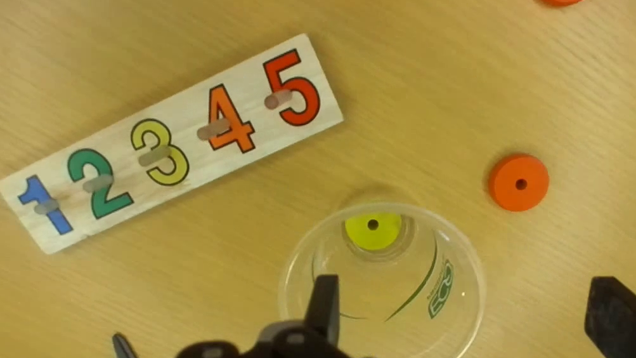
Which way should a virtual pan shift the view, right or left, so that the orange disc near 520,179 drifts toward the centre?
right
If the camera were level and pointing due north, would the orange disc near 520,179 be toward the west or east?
east
